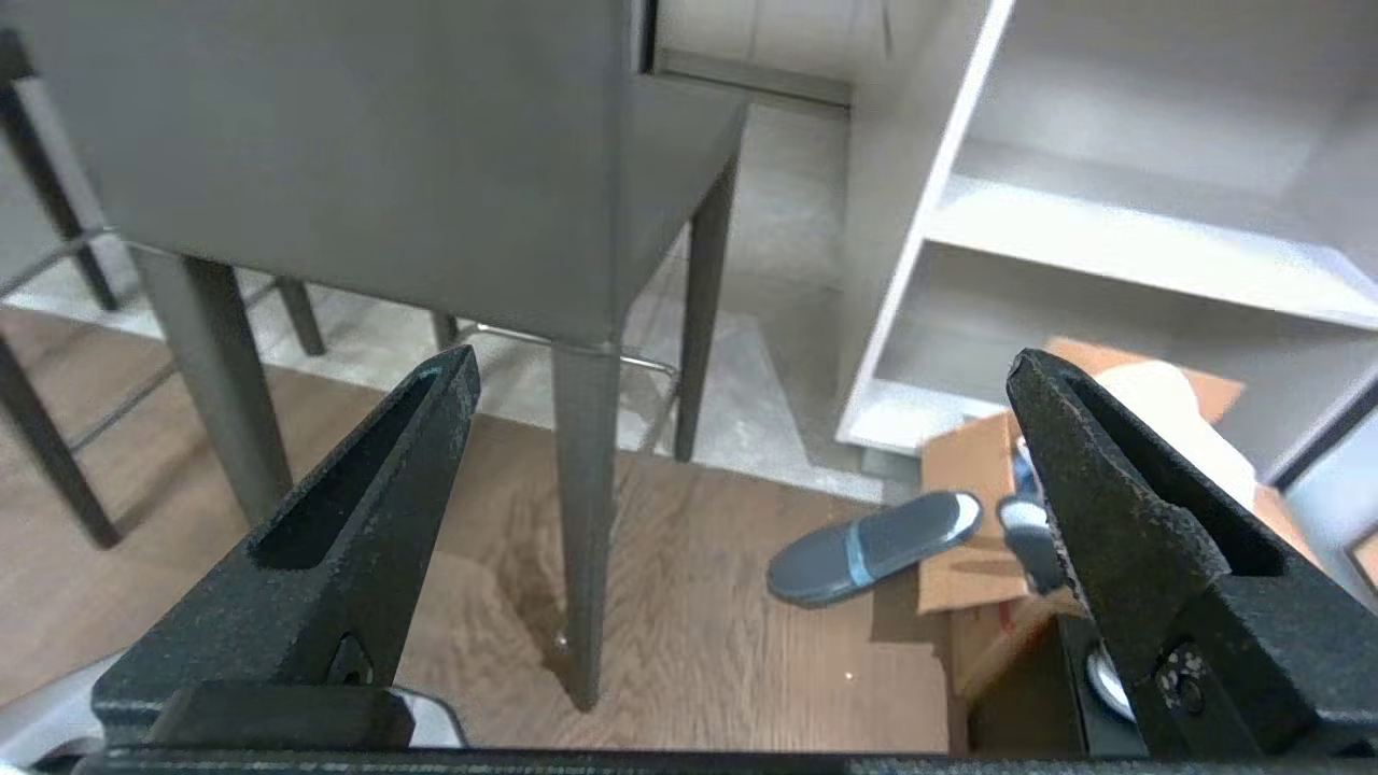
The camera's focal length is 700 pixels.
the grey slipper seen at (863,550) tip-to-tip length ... 0.293 m.
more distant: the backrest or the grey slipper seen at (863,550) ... The grey slipper.
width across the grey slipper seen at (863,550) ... 0.081 m.
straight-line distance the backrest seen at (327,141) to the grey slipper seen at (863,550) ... 0.723 m.
